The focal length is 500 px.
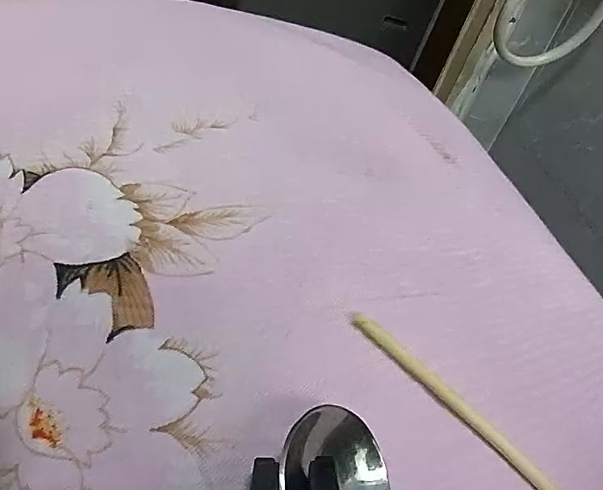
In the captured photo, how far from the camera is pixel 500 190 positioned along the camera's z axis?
10.82 inches

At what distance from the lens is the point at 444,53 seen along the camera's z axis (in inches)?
34.80

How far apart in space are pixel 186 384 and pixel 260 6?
3.462 ft

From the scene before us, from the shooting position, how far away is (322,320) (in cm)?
16.4

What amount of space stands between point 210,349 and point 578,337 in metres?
0.163

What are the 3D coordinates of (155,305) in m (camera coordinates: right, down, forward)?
(-0.046, 0.018, 0.150)

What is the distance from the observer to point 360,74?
334mm

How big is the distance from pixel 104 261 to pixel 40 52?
0.175 m

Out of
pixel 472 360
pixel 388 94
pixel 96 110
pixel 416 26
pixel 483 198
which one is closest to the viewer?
pixel 472 360

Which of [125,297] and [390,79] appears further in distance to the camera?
[390,79]

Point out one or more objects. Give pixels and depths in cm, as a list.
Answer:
- steel spoon [344,458]: 11.5 cm
- pink flowered cloth [204,142]: 22.2 cm
- chopstick [479,429]: 14.6 cm

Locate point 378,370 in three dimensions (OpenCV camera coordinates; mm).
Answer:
(25, 40, 155)

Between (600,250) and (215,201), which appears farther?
(600,250)

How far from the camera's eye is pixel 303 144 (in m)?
0.245

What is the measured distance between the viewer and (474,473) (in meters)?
0.135

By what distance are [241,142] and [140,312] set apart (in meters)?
0.111

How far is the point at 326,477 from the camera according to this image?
0.103 meters

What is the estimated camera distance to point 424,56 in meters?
0.945
